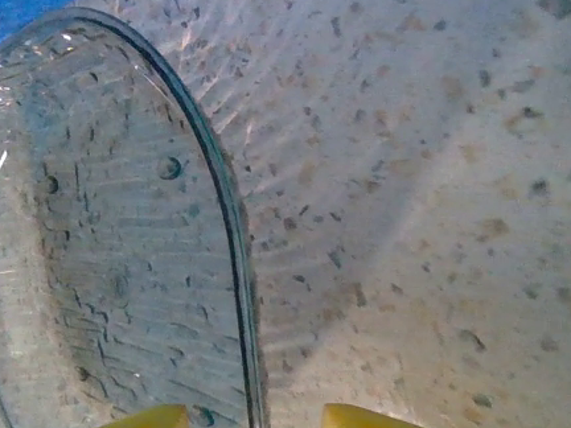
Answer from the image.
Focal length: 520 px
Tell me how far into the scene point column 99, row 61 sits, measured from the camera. 14 centimetres
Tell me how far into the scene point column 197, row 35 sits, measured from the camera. 12 centimetres
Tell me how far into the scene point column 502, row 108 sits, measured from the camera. 8 centimetres
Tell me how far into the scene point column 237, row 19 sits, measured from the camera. 11 centimetres
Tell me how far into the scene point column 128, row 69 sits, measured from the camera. 13 centimetres
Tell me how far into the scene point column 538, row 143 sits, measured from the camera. 8 centimetres
